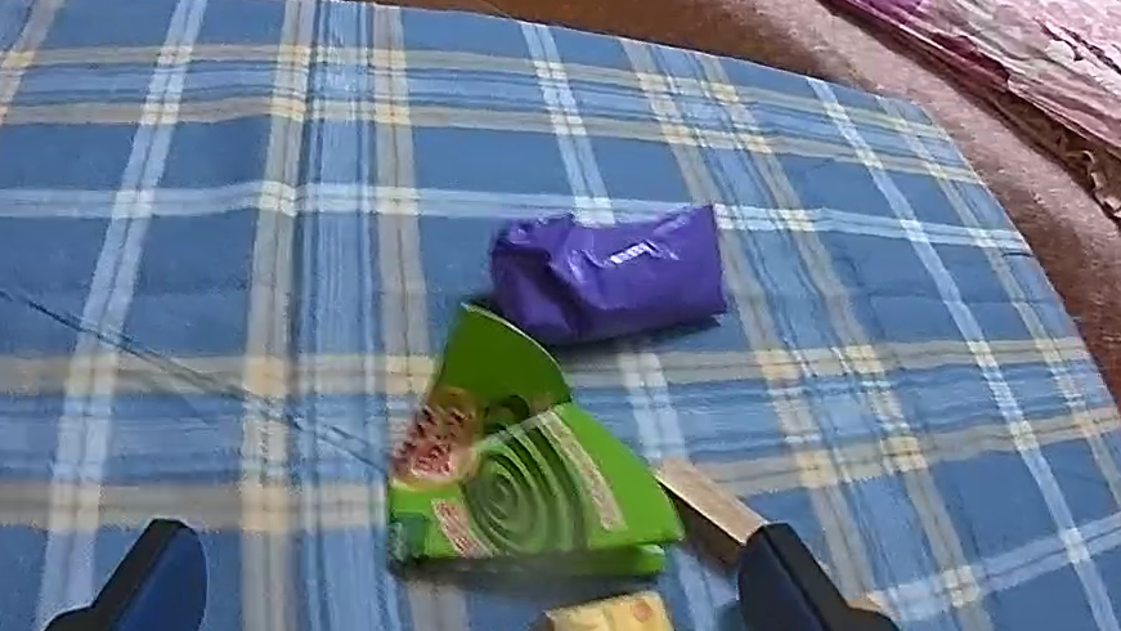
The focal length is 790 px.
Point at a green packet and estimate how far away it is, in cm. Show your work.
Position in the image: (500, 469)
Edge pixels: (531, 557), (544, 349)
Span in pixels = sqrt((544 - 531)**2 + (557 - 349)**2) = 208 px
True span ~ 4.9 cm
Distance = focal length * true span / span in pixels = 790 * 4.9 / 208 = 18.6 cm
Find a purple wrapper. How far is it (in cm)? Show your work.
Position in the image: (570, 283)
Edge pixels: (599, 227), (615, 337)
Span in pixels = sqrt((615 - 599)**2 + (337 - 227)**2) = 111 px
True span ~ 3.2 cm
Distance = focal length * true span / span in pixels = 790 * 3.2 / 111 = 22.8 cm
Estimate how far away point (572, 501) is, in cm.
18.1
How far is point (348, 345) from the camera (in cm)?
21.3
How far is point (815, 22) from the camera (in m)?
0.69
